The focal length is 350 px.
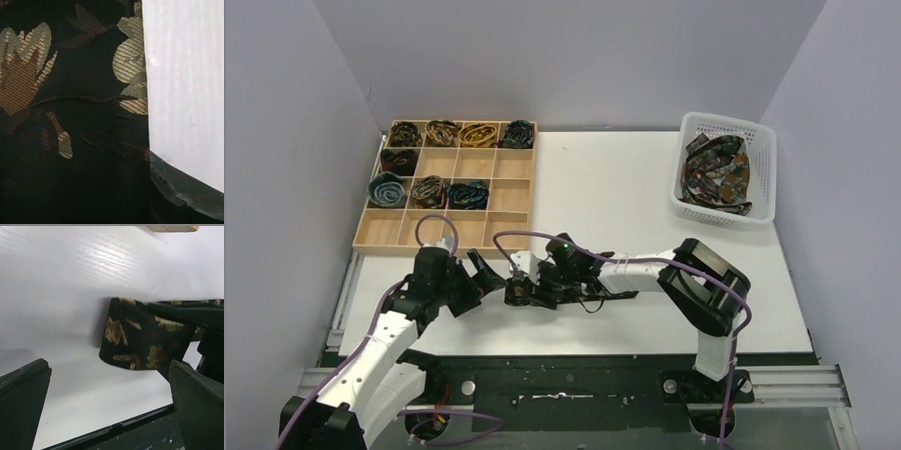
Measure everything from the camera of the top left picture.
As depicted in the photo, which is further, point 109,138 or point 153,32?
point 153,32

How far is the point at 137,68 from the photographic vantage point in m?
0.096

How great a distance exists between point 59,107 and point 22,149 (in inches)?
0.59

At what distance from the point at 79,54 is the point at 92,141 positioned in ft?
0.078

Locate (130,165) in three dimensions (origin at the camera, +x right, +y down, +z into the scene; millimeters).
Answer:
(5, 14, 95)

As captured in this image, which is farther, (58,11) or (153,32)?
(153,32)

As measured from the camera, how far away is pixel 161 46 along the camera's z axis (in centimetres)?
15.9

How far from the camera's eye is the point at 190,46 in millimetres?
161

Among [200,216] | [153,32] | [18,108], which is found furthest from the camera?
[153,32]

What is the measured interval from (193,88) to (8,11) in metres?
0.094

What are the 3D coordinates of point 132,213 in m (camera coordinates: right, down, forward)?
(0.005, 0.027, 0.096)

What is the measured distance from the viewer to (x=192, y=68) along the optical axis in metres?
0.161

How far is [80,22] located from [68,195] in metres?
0.047

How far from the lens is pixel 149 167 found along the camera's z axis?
99mm

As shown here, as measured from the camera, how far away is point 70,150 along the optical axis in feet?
0.306

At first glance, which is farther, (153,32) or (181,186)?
(153,32)

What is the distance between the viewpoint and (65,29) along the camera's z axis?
9.6 cm

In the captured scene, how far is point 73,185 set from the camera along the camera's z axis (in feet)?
0.306

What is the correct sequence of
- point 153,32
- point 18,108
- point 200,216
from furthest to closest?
point 153,32
point 18,108
point 200,216

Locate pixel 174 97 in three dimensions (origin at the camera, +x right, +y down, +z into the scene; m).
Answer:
(0.027, -0.006, 0.160)

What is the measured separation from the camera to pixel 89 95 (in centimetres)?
9.4
